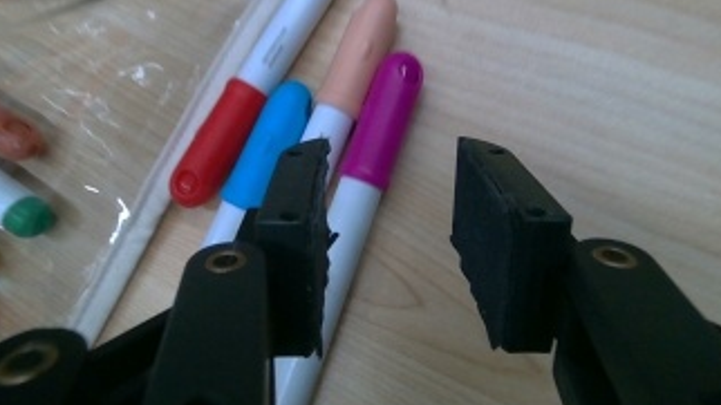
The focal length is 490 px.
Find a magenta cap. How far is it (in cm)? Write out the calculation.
Pixel: (379, 133)
Edge pixels: (363, 180), (405, 53)
Span in pixels = sqrt((405 - 363)^2 + (180 - 53)^2) = 134 px
Real span ≈ 4.5 cm
Depth = focal length * real span / span in pixels = 490 * 4.5 / 134 = 16.5 cm
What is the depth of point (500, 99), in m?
0.170
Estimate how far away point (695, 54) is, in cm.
16.3
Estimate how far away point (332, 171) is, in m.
0.164
